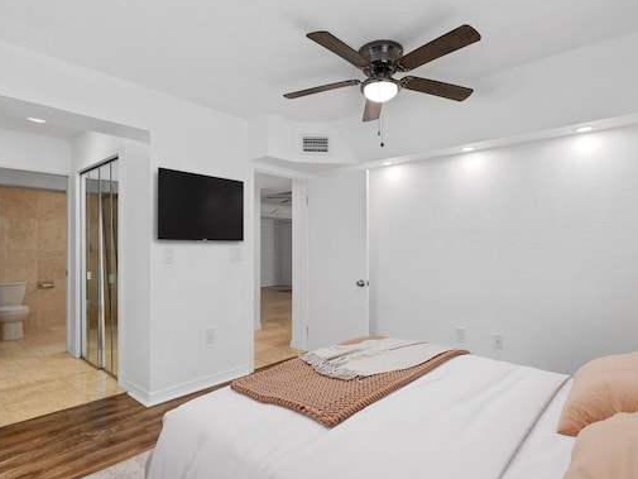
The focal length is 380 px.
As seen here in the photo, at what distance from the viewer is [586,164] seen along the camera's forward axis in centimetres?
282

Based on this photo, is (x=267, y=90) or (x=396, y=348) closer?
(x=396, y=348)

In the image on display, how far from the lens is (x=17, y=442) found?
8.27 feet

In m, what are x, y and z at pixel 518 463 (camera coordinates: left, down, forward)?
(-0.65, 0.73, 1.21)

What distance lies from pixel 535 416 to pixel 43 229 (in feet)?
21.4

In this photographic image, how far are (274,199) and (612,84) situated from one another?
749cm

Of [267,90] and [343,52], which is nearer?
[343,52]

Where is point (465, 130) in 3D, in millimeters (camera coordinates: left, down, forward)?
(-1224, -904, 3156)

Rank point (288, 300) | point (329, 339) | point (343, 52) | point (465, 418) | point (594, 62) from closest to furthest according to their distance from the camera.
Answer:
point (465, 418), point (343, 52), point (594, 62), point (329, 339), point (288, 300)

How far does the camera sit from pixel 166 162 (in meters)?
3.26

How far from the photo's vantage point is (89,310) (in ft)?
13.6

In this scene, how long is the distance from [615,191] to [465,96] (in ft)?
4.46

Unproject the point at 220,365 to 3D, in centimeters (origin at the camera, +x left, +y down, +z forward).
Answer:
(94, 121, 364)

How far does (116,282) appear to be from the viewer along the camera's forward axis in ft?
12.0

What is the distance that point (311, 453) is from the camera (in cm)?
121

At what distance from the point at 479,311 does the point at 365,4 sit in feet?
8.46

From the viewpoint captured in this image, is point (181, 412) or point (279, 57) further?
point (279, 57)

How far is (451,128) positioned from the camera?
3.23m

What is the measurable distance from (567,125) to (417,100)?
1.20 meters

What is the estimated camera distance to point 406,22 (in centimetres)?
222

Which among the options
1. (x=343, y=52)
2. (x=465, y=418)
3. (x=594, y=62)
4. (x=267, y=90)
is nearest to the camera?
(x=465, y=418)

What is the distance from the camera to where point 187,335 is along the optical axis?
3401 mm

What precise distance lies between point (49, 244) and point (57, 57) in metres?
3.99
